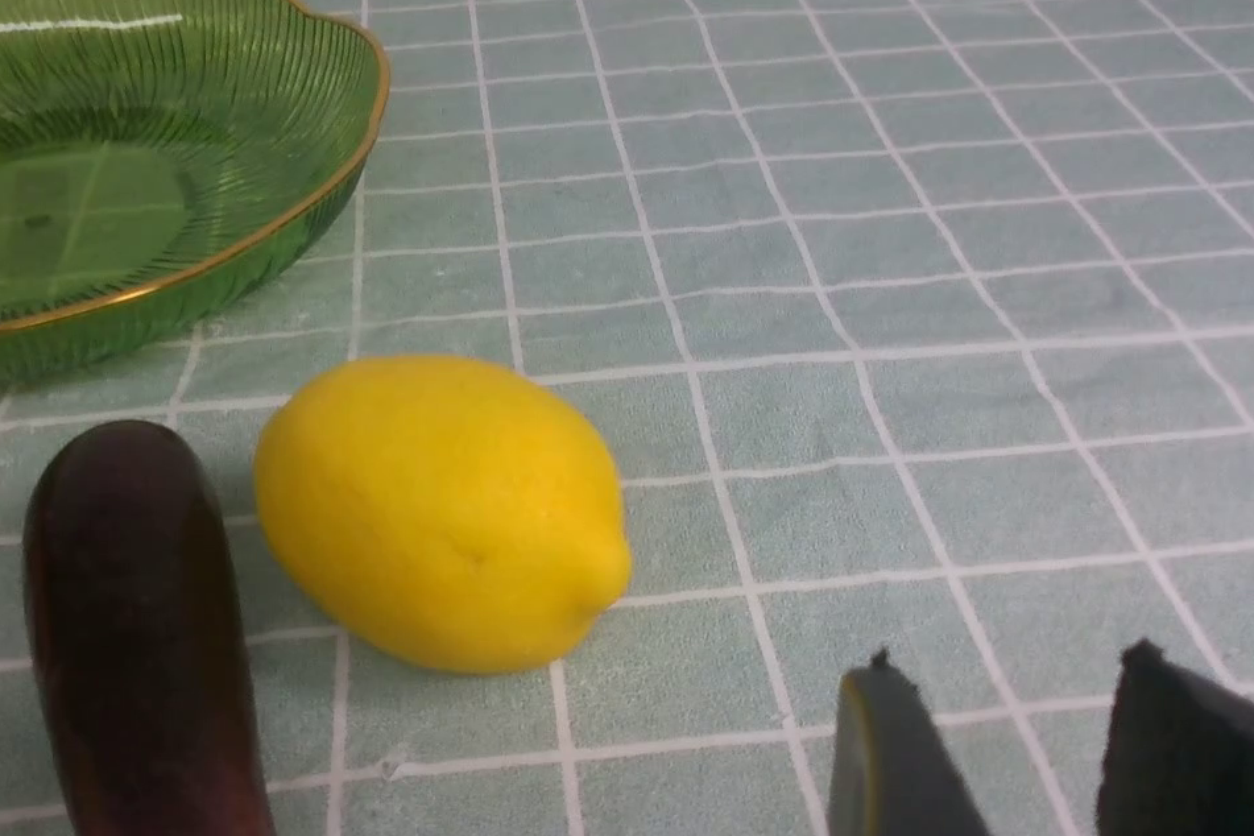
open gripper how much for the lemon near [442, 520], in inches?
roughly 3.1in
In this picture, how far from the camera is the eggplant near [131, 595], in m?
roughly 0.222m
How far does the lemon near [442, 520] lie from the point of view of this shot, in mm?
roughly 232mm
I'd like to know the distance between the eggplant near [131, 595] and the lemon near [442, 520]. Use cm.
roughly 5.9cm
